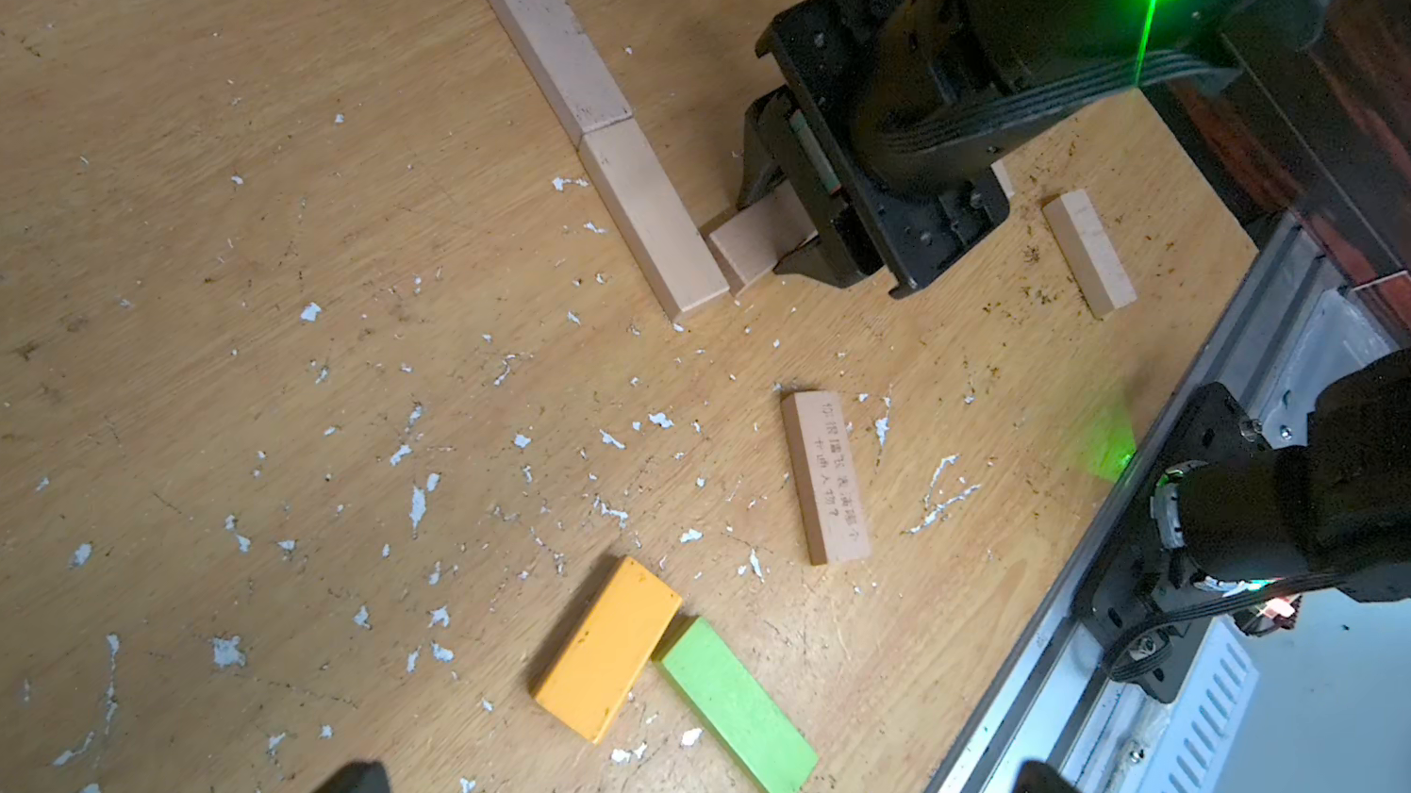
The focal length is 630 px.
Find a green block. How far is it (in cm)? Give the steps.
Location: (702, 667)
Endpoints: (676, 637), (801, 787)
Apparent span = sqrt((801 - 676)^2 + (787 - 637)^2) = 195 px
Actual span ≈ 7.6 cm
Distance = focal length * actual span / apparent span = 630 * 7.6 / 195 = 24.6 cm
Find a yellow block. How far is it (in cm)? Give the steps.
Location: (582, 690)
Endpoints: (579, 628), (641, 670)
Apparent span = sqrt((641 - 579)^2 + (670 - 628)^2) = 75 px
Actual span ≈ 2.8 cm
Distance = focal length * actual span / apparent span = 630 * 2.8 / 75 = 23.5 cm
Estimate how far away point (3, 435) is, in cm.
20.3
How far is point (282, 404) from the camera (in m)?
0.23
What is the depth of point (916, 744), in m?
0.29
